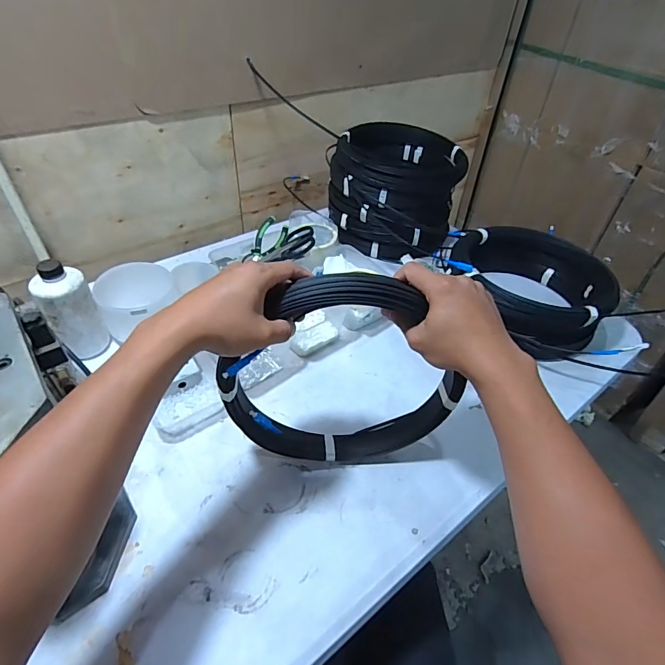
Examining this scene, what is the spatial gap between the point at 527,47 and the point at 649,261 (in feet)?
2.417

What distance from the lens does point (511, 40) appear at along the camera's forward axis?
1263 millimetres

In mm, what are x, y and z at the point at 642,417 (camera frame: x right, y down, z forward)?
(1051, 287, 1384)

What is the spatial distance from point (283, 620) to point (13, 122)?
0.853m

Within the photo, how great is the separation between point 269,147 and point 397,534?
92.2cm

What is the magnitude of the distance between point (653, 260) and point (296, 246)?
42.37 inches

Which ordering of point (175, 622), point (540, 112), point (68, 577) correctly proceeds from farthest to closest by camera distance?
point (540, 112), point (175, 622), point (68, 577)

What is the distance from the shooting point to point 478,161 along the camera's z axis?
152.6 centimetres

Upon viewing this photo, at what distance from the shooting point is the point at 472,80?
1.253 m

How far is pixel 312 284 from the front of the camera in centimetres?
39.7

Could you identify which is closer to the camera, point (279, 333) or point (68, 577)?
point (68, 577)

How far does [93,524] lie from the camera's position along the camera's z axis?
28.7 centimetres

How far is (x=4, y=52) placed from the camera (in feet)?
2.065

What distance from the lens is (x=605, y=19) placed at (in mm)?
1073

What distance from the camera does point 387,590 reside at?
450 mm

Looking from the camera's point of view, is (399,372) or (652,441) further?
(652,441)

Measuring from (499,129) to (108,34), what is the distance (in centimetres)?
120.4

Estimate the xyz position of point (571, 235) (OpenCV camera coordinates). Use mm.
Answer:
(782, -316, 1335)

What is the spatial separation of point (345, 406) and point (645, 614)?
0.413 meters

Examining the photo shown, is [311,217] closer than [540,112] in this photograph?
Yes

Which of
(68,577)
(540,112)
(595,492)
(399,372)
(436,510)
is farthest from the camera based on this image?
(540,112)

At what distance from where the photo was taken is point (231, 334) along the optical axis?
1.125 ft

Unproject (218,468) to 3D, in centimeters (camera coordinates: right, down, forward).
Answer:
(-15.1, 18.1, 54.5)
